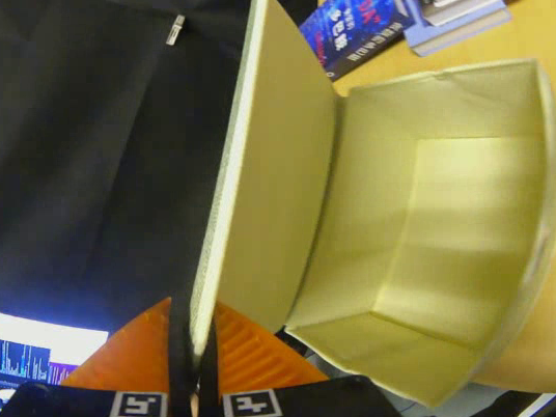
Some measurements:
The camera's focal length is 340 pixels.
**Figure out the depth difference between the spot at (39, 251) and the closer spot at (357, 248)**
33.1 centimetres behind.

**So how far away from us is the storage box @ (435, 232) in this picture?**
39.1 centimetres or so.

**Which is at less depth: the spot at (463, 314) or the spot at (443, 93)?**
That would be the spot at (443, 93).

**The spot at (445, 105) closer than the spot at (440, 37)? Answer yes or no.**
yes

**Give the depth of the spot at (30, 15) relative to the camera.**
That's 58.3 centimetres.

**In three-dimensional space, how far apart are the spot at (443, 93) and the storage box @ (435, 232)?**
Roughly 19.4 centimetres.

